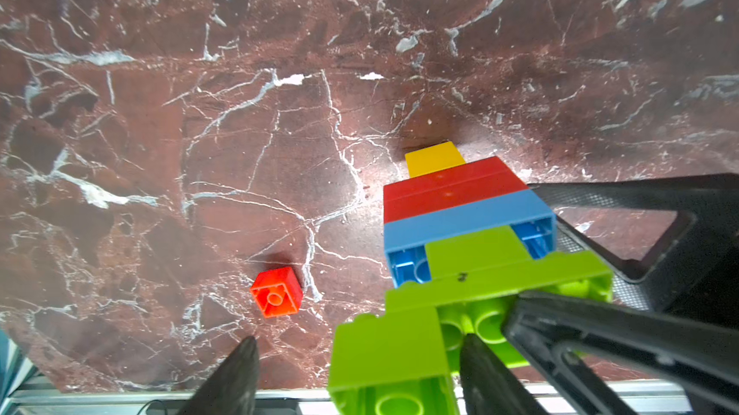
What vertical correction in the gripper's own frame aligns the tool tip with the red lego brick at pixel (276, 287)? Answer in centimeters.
Shift 9.4cm down.
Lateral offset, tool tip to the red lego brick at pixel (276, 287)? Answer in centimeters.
Best guess: 7.1cm left.
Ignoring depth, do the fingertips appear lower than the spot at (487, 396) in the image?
No.
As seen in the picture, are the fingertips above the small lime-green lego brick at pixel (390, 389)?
Yes.
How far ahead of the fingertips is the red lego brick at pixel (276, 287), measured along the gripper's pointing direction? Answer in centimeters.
Estimated 11.8cm.
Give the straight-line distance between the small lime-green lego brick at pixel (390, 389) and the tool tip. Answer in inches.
Looks like 0.8in.
